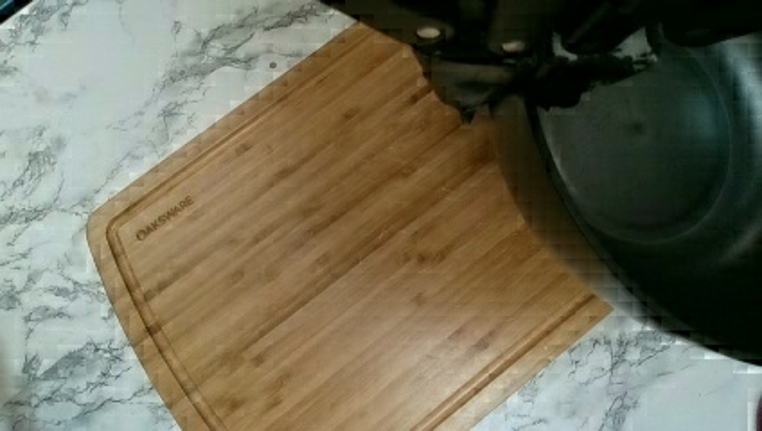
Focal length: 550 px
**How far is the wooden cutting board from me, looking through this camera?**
16.2 inches

